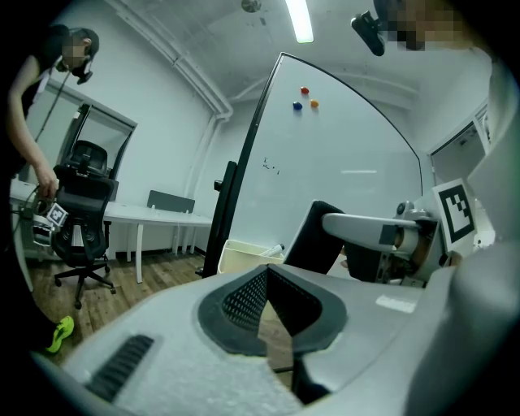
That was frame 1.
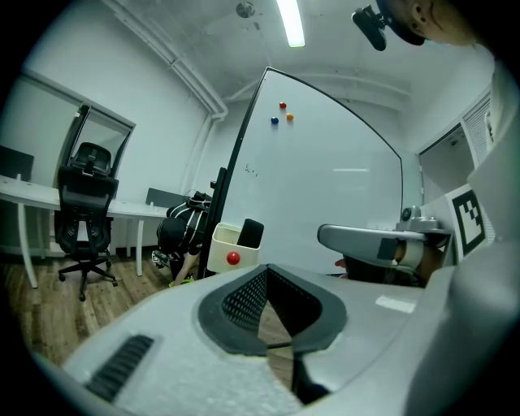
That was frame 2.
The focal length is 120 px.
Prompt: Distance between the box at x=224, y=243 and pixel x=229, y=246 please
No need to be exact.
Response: 14mm

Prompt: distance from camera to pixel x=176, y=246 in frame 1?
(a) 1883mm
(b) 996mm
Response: a

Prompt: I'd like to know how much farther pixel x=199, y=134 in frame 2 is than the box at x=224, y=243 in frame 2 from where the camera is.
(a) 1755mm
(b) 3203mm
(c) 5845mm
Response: a

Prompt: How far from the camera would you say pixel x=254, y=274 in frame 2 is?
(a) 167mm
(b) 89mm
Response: b

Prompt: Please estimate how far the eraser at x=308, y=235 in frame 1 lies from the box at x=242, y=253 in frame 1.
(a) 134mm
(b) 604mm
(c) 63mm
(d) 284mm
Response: a

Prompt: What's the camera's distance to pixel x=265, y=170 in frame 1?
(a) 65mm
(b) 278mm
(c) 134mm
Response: b

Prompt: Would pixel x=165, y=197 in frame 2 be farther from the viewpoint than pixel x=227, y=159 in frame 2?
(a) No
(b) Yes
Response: a

